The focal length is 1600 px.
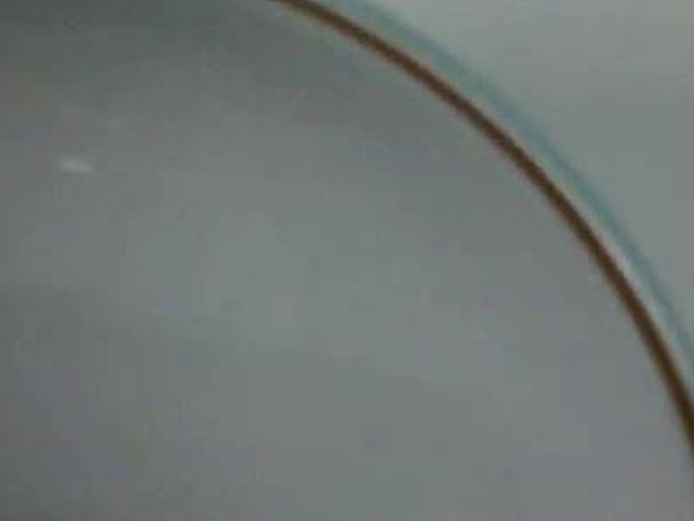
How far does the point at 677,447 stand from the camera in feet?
0.575

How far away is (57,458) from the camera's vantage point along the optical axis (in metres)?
0.170

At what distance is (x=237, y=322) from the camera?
0.173 m

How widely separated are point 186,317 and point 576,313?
42mm

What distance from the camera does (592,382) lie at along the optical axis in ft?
0.575

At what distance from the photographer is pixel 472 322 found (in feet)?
0.574

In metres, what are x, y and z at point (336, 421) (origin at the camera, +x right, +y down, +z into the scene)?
(-0.001, 0.017, 0.173)

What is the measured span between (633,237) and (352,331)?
1.27 inches

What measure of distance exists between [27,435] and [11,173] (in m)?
0.029

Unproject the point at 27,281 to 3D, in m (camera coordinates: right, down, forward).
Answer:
(-0.035, 0.002, 0.172)

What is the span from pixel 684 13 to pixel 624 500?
0.054m

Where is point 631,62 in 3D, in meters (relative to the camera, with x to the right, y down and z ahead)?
(0.031, -0.022, 0.179)

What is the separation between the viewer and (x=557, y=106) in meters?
0.178

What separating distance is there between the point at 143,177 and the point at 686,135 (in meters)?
0.059

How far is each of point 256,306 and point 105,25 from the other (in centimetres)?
3.5

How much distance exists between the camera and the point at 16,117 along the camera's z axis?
173mm

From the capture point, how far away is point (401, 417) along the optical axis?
0.173 meters

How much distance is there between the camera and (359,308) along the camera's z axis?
0.174 meters
